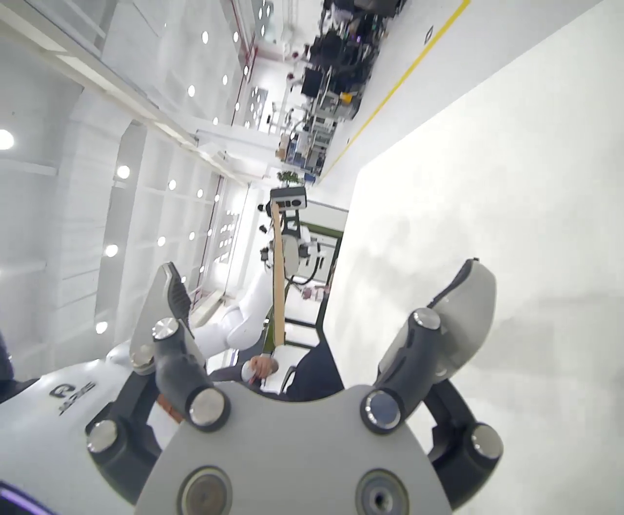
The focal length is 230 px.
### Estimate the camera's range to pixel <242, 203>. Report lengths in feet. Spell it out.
twenty-five feet

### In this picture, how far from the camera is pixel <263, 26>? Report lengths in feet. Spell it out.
twenty feet

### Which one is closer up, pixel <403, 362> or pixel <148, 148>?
pixel <403, 362>

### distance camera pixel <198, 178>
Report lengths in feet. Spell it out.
twenty-two feet

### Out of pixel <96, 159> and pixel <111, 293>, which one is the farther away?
pixel <111, 293>

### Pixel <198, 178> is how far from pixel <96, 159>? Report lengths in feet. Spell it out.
nine feet

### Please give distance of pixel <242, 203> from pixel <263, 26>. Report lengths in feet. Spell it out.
seventeen feet

